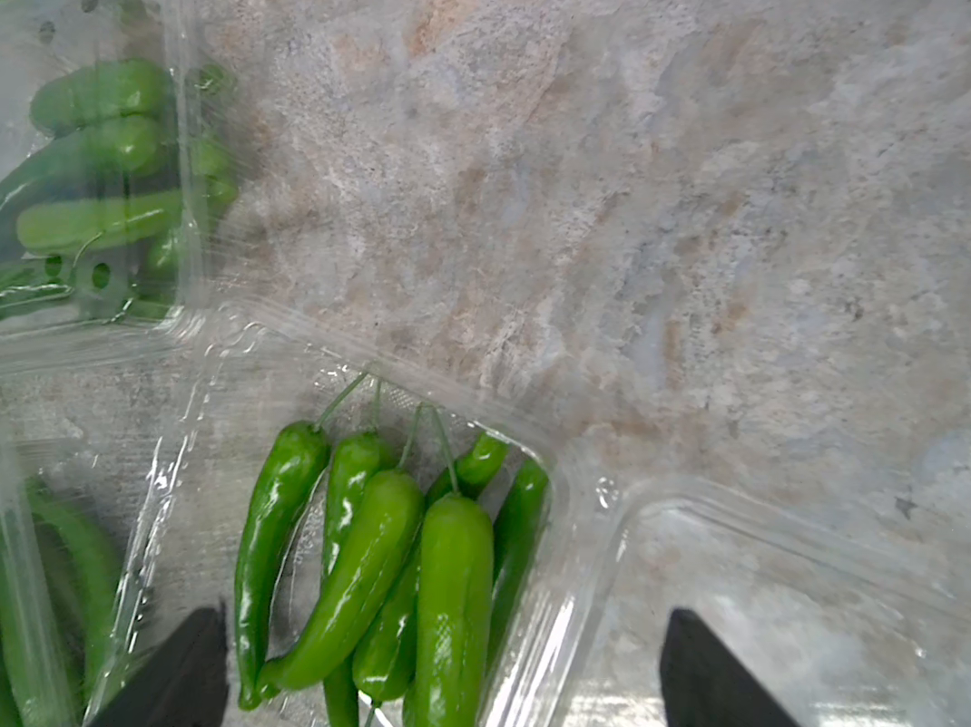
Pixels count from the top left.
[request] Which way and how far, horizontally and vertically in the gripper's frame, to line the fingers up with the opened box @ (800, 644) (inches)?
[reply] The gripper should go 4 inches right and 3 inches down.
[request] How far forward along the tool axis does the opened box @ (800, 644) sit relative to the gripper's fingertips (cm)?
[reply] Roughly 6 centimeters.
